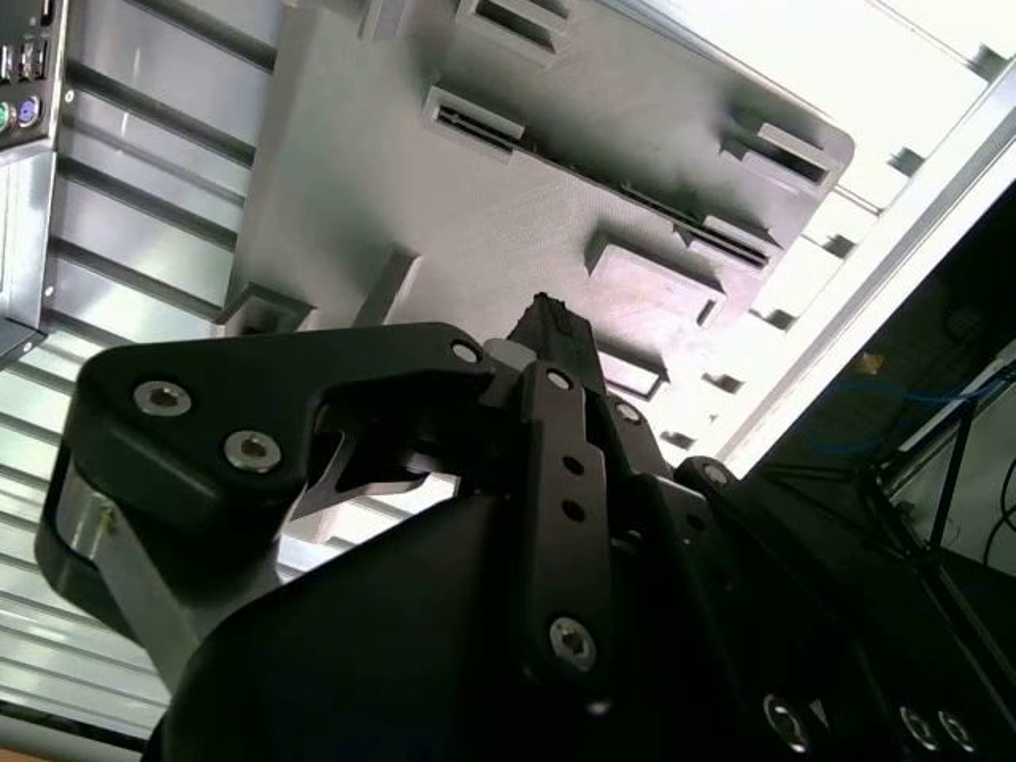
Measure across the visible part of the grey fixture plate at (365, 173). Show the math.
Real size ≈ 22.5 cm
Opposite edges: (261, 141), (816, 205)
Size in pixels = sqrt((816 - 261)^2 + (205 - 141)^2) = 559 px
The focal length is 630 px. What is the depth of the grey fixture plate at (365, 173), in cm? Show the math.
Depth = focal length * real size / size in pixels = 630 * 22.5 / 559 = 25.4 cm
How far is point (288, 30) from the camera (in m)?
0.228
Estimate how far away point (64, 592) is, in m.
0.085
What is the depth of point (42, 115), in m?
0.235
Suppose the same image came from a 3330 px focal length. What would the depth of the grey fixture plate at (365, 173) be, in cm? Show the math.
Depth = focal length * real size / size in pixels = 3330 * 22.5 / 559 = 134.0 cm
